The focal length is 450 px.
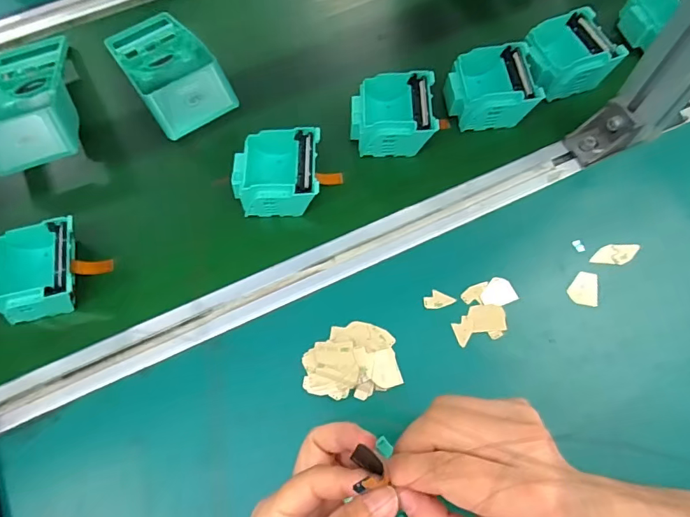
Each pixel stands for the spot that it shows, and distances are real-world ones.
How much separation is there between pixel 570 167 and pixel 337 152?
0.736 feet

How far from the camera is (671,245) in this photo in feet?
1.307

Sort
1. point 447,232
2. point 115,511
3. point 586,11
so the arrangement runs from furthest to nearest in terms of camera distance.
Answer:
point 586,11, point 447,232, point 115,511

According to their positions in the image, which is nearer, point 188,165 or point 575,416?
point 575,416

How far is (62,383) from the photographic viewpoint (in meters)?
0.366

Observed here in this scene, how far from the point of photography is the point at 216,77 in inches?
17.20

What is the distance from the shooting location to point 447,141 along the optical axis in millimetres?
457

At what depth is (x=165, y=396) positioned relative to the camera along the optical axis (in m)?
0.352

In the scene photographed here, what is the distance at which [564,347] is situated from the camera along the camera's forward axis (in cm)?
36.3

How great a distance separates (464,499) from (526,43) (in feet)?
1.401

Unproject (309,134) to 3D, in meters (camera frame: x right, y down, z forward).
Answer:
(-0.033, -0.116, 0.417)

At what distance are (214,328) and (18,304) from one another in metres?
0.158

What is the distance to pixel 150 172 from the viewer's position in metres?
0.445

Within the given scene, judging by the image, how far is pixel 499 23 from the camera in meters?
0.529

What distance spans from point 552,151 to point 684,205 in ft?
0.407

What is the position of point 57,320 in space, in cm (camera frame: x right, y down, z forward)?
(-25.8, 5.6, 40.3)

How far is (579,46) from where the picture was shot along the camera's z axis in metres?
0.458

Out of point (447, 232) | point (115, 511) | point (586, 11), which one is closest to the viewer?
point (115, 511)

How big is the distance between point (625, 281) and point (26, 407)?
50.2 cm

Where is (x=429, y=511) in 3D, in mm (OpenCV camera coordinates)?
(38, 114, 202)

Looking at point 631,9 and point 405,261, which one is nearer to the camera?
point 405,261

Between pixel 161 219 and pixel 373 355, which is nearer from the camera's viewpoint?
pixel 373 355

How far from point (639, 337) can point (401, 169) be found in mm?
253
